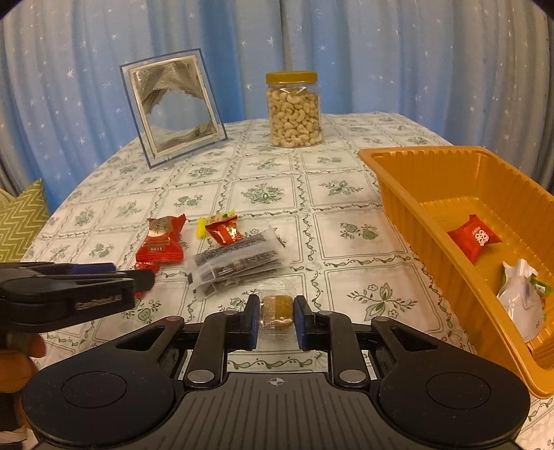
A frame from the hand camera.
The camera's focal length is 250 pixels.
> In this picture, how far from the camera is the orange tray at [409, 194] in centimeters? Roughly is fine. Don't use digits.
Eighteen centimetres.
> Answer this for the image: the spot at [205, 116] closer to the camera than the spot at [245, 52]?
Yes.
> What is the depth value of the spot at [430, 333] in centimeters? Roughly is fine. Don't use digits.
Fifteen centimetres.
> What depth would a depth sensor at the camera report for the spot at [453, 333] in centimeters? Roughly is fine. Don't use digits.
Fifteen centimetres.
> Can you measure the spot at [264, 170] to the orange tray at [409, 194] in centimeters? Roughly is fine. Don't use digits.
Twenty-four centimetres.
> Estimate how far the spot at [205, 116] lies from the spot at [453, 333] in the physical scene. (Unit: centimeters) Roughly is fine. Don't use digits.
Fifty-two centimetres.
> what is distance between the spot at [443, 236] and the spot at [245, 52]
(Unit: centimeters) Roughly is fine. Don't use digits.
Sixty-seven centimetres.
